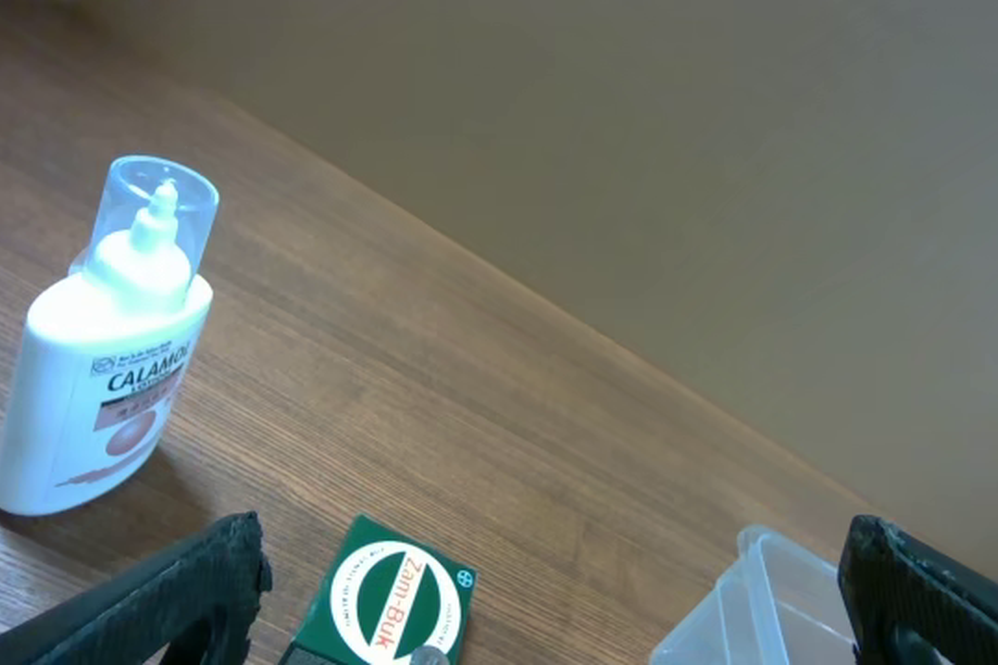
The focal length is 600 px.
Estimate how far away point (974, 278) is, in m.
0.563
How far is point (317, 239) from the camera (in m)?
0.473
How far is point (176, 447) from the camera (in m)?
0.268
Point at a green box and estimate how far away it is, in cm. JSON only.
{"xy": [393, 599], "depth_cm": 23.9}
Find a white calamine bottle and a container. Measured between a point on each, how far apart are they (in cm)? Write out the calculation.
White calamine bottle: at (113, 323), depth ≈ 18.6 cm
Container: at (771, 615), depth ≈ 24.3 cm
Difference in the image plane ≈ 25.5 cm
Depth difference = 24.3 - 18.6 = 5.7 cm
Total distance = √(difference in the image plane² + depth difference²) = √(25.5² + 5.7²) = 26.1 cm
